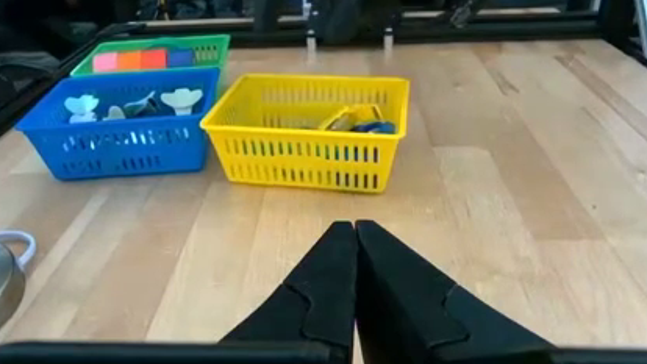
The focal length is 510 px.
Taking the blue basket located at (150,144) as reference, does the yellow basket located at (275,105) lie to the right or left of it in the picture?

right

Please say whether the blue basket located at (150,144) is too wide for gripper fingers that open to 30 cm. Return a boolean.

False

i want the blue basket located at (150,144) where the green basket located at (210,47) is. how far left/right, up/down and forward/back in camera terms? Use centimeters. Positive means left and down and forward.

[-1.6, -11.6, 17.7]

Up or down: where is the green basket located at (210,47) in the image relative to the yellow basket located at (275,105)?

up

